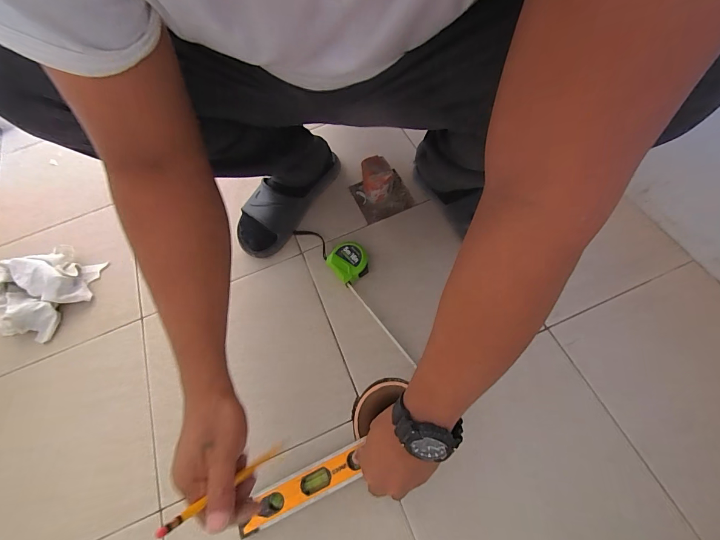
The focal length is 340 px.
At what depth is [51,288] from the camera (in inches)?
22.97

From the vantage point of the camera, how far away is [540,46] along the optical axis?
0.584 feet

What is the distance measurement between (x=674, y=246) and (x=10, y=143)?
140.3 cm

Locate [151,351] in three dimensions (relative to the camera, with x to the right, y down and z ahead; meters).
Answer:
(-0.345, 0.135, 0.567)

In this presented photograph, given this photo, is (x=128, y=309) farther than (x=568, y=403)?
Yes

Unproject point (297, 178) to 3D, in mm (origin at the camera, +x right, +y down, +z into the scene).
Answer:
(-111, -163, 606)

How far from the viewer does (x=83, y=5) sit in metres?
0.208

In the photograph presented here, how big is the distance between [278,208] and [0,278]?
48.6 cm

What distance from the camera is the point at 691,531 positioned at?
0.378 meters

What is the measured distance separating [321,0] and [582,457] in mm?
560

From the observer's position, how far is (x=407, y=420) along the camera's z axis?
331 mm

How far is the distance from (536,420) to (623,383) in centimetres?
13.1

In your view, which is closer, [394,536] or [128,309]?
[394,536]

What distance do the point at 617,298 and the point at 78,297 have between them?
89.2cm

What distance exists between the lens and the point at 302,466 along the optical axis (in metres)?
0.453

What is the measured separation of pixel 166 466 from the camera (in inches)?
19.12

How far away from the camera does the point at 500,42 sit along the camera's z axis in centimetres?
29.4

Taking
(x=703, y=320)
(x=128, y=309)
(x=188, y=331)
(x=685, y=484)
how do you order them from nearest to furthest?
(x=188, y=331) → (x=685, y=484) → (x=703, y=320) → (x=128, y=309)

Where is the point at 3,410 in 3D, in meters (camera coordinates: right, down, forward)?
(-0.576, 0.226, 0.560)

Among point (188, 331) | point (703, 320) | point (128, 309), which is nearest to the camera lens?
point (188, 331)

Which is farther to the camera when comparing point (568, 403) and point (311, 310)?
point (311, 310)

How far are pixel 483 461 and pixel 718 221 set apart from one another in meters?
0.480

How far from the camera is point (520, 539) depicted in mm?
400
